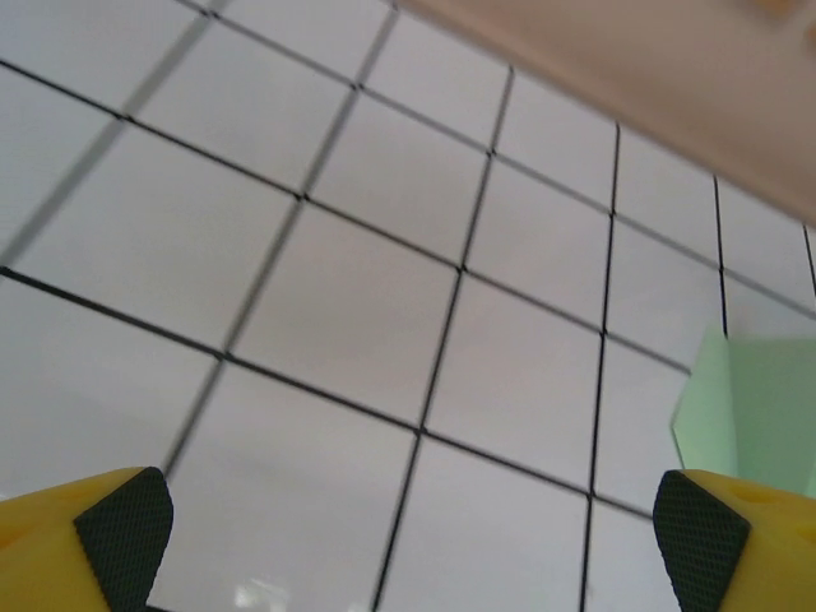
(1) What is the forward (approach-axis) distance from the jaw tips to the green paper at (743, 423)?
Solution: 19 centimeters
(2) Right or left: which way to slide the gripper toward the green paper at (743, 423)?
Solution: Right
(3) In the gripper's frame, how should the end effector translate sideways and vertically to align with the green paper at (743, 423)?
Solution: 21 centimeters to the right / 14 centimeters down
